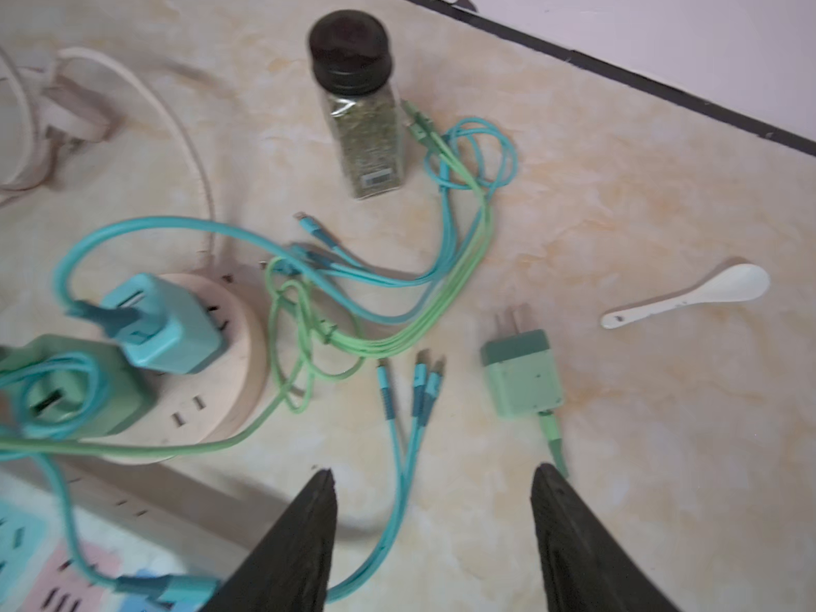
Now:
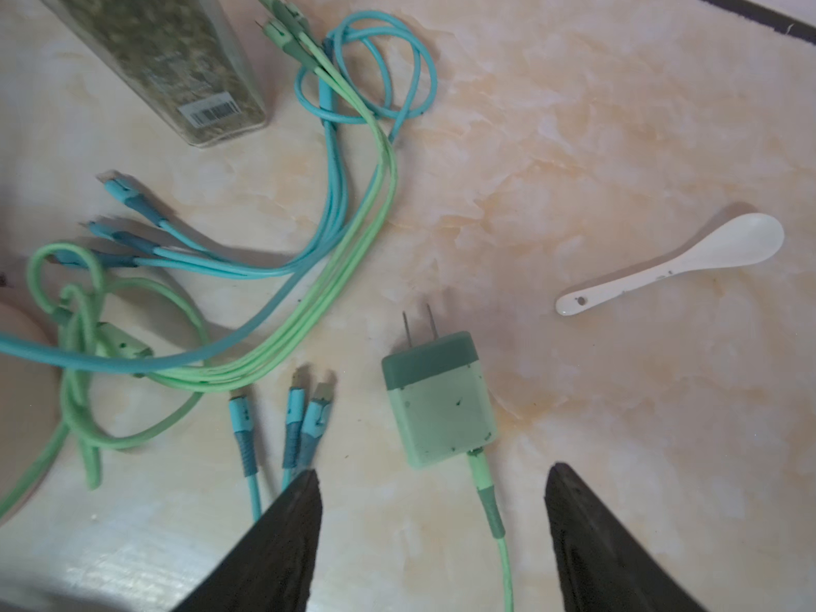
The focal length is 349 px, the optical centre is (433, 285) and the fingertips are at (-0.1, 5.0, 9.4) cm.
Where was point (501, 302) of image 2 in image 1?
[560, 316]
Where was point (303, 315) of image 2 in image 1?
[429, 312]
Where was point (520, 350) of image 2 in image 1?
[574, 351]
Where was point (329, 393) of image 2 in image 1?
[442, 370]
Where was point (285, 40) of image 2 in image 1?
[422, 136]
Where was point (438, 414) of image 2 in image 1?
[524, 382]
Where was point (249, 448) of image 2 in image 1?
[389, 401]
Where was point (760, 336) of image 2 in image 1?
[756, 356]
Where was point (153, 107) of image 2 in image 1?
[345, 175]
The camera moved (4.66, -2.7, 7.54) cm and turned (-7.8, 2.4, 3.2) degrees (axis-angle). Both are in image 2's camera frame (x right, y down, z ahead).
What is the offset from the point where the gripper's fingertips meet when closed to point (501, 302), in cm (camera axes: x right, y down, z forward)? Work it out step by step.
In image 1: (560, 316)
Lens distortion: small
Without the rotation = (560, 316) rotated by (7.8, -2.4, -3.2) degrees = (544, 262)
Shift in x = 544 - 501 = 43 px
Pixels from centre = 544 - 433 = 111 px
Depth = (focal length × move right - pixels from centre × move ahead) / shift = (349 × 4.66 - 111 × 7.54) / 43 = (1626.34 - 836.94) / 43 = 789.4 / 43 = 18.4 cm
Right of the camera = (x - centre x) × depth / focal length = (501 - 433) × 18.4 / 349 = 3.6 cm
Down from the camera = (y - centre y) × depth / focal length = (302 - 285) × 18.4 / 349 = 0.9 cm
Offset = (right, down, depth) - fingertips = (3.6, 0.9, 18.4) - (-0.1, 5.0, 9.4) = (3.7, -4.1, 9.0) cm
Is that point where the fingertips would close? no
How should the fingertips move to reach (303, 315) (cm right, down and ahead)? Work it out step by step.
In image 1: (429, 312)
Lens distortion: small
Without the rotation = (429, 312) rotated by (7.8, -2.4, -3.2) degrees = (415, 265)
Shift in x = 415 - 303 = 112 px
Pixels from centre = 415 - 433 = -18 px
Depth = (focal length × move right - pixels from centre × move ahead) / shift = (349 × 4.66 - (-18) × 7.54) / 112 = (1626.34 - (-135.72)) / 112 = 1762.06 / 112 = 15.7 cm
Right of the camera ≈ -5.9 cm
Down from the camera ≈ 1.2 cm
Offset = (right, down, depth) - fingertips = (-5.9, 1.2, 15.7) - (-0.1, 5.0, 9.4) = (-5.8, -3.8, 6.3) cm
Is that point where the fingertips would close? no
